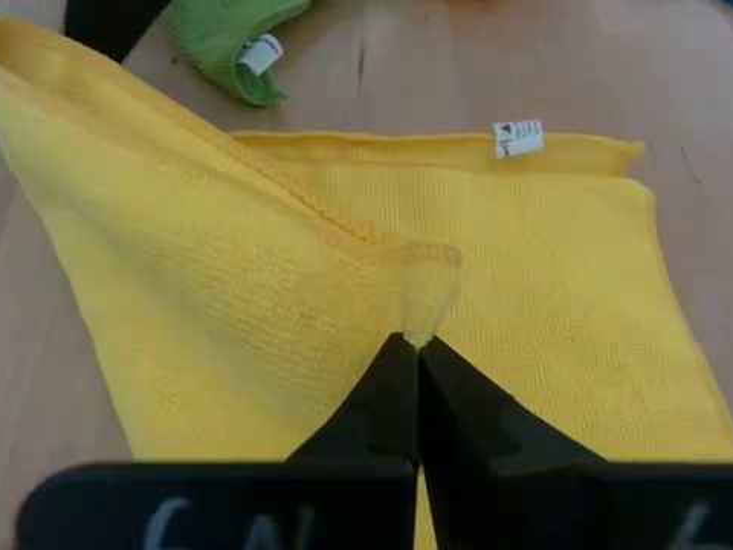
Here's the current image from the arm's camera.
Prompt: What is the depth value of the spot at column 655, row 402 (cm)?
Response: 18cm

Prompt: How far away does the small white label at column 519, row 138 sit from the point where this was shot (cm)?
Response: 22cm

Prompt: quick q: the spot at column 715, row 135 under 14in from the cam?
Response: Yes

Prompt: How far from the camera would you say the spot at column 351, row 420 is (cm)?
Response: 7cm

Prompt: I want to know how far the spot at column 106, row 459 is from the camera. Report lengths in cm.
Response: 15cm

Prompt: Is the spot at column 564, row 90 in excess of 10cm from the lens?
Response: Yes

